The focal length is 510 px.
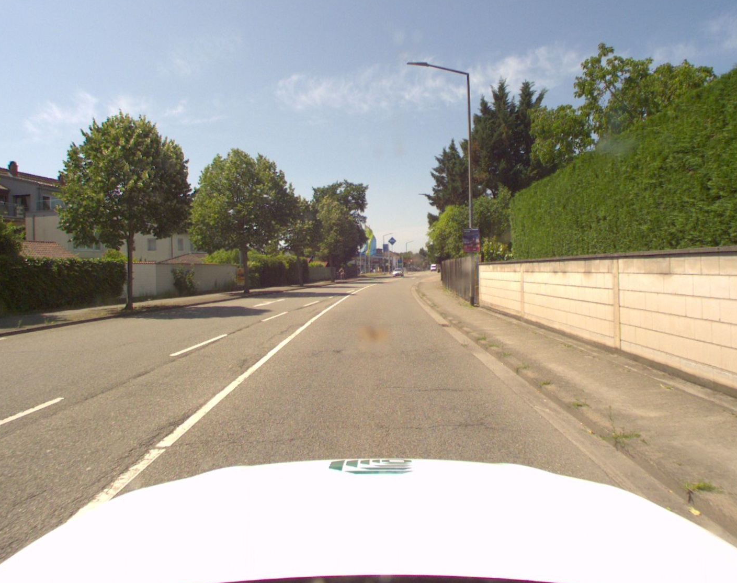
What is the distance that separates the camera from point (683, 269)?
239 inches

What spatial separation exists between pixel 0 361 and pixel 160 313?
9361mm

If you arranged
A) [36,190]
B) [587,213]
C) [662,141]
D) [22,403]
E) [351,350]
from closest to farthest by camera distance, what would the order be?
[22,403] → [662,141] → [351,350] → [587,213] → [36,190]

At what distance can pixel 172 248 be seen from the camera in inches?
2485

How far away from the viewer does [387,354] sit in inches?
355

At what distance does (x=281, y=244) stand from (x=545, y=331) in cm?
3282

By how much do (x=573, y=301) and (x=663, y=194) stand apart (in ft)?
8.40

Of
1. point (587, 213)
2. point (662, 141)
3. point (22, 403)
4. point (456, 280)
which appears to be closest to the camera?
point (22, 403)

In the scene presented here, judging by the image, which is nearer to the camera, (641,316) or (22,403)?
(22,403)

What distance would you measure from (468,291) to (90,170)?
14571 millimetres

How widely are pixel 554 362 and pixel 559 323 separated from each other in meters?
2.92

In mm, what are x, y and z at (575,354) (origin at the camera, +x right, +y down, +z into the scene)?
(3264, 960, 8074)

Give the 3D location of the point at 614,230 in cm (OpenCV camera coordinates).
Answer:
(449, -112, 927)

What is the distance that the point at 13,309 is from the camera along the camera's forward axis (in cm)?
1814

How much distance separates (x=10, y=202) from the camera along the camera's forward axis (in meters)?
41.9

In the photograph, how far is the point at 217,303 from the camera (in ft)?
76.1

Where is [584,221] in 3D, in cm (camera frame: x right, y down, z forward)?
(449, -144, 1050)

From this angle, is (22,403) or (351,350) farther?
(351,350)

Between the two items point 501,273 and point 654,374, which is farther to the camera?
point 501,273

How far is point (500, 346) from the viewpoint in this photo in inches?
353

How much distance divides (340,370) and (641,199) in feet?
18.3

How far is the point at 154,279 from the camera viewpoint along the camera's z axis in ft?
89.7

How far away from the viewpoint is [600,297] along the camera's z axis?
27.4ft
